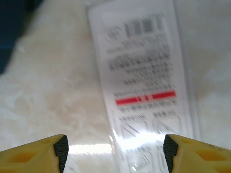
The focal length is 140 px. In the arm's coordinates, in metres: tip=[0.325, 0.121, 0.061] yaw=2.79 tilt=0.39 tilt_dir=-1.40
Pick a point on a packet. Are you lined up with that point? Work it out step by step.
Packet: at (144, 83)
Where the gripper would land: (126, 116)
Error right in the picture ≈ 0.017 m
Error up in the picture ≈ 0.035 m
Picture right, in the arm's axes = (cos(yaw), sin(yaw)) = (cos(2.79), sin(2.79)) = (-0.939, 0.344)
Picture up, in the arm's axes = (-sin(yaw), cos(yaw)) = (-0.344, -0.939)
Move = error right × picture right + error up × picture up = 0.017 × (-0.939, 0.344) + 0.035 × (-0.344, -0.939) = (-0.028, -0.027) m
New position = tip + move = (0.325, 0.121) + (-0.028, -0.027) = (0.297, 0.094) m
Length of the move = √((-0.028)² + (-0.027)²) = 0.039 m
Lined up (within 0.02 m)? 0.039 ≥ 0.02, so no
